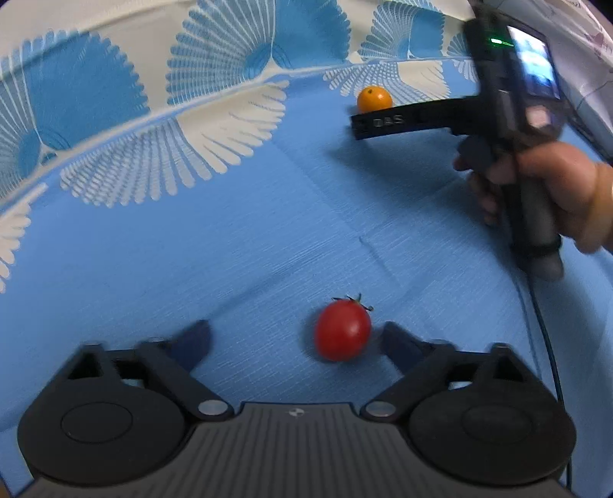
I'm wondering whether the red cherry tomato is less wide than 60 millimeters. yes
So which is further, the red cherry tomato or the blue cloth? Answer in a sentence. The farther one is the blue cloth.
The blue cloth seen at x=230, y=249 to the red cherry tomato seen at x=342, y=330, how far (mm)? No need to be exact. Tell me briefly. Best guess: 87 millimeters.
